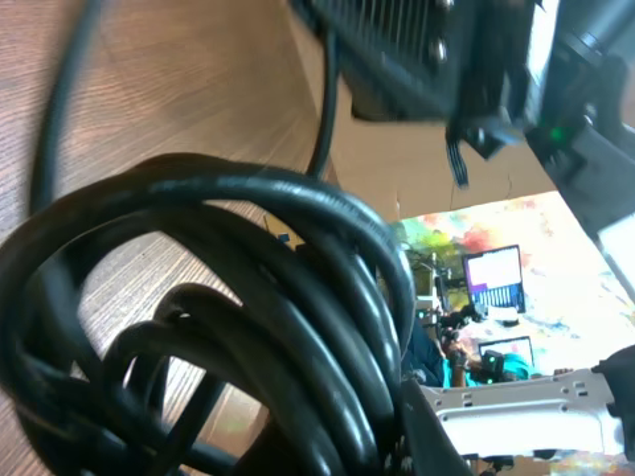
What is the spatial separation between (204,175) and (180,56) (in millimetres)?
422

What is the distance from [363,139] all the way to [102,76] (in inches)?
22.15

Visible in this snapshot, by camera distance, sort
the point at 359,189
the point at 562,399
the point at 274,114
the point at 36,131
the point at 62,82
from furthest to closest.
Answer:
the point at 359,189, the point at 274,114, the point at 562,399, the point at 62,82, the point at 36,131

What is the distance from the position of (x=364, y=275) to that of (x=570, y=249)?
260.3 centimetres

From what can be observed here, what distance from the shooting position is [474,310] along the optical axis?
2537 millimetres

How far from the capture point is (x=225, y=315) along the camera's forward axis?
0.084m

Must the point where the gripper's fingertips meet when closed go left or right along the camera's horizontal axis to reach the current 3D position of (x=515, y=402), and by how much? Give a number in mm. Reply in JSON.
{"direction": "right", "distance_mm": 181}

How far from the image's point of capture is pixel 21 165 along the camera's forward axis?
277 mm

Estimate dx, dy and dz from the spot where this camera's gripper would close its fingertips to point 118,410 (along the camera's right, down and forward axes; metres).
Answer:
(-0.052, 0.005, 0.005)

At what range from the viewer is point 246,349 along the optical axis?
79 mm

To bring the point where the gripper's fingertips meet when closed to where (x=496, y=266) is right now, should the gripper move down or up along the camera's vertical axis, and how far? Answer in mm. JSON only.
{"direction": "down", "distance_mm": 131}

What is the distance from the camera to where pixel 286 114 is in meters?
0.681

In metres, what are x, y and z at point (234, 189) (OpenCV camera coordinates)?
(-0.015, -0.009, 0.079)

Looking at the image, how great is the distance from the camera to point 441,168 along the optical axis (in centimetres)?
83.4

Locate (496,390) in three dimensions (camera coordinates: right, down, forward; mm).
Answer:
(180, 153, 413)

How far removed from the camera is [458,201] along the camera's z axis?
0.849 m

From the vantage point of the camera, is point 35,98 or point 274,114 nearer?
point 35,98

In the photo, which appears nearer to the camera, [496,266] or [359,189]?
[359,189]

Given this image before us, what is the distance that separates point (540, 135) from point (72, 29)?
336 mm

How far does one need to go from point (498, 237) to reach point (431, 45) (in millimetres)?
2432

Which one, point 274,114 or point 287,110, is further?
point 287,110

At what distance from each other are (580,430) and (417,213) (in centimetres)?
57.7

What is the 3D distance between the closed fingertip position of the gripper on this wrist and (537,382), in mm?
389

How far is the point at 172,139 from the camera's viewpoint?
0.415 m

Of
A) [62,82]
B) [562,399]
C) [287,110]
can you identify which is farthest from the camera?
[287,110]

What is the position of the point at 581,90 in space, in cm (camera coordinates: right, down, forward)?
(16.0, -9.0, 24.5)

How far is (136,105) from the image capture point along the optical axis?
37.7cm
